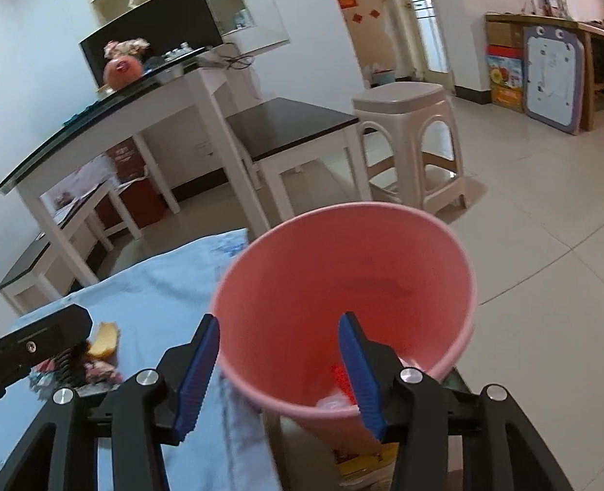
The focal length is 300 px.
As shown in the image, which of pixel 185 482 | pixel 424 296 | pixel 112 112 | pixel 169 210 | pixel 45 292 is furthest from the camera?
pixel 169 210

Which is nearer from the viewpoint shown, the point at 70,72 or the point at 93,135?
the point at 93,135

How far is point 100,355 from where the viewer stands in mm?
258

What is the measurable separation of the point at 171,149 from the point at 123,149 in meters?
0.320

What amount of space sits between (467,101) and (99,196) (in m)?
2.695

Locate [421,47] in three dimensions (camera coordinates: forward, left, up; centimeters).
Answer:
(243.7, -128.1, 204.2)

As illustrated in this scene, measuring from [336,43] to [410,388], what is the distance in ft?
6.328

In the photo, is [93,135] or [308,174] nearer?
[93,135]

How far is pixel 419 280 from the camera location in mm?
305

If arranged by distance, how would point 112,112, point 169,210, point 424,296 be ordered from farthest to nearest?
point 169,210
point 112,112
point 424,296

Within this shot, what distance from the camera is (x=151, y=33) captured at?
1.074 meters

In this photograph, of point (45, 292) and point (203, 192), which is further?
point (203, 192)

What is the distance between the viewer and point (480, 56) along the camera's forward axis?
1641 millimetres

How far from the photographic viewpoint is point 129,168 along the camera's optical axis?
1553mm

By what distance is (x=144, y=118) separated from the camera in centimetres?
57.2

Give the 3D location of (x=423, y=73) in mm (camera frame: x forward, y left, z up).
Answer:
(2617, -1322, 1816)

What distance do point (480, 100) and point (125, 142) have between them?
8.376 feet

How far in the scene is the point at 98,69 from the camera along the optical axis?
1098mm

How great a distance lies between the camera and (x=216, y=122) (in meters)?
0.617

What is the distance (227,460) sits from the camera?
15.9 centimetres

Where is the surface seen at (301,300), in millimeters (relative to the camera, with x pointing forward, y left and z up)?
(346, 1, -64)

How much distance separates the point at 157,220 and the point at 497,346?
1892 mm

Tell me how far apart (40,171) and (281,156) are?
672mm
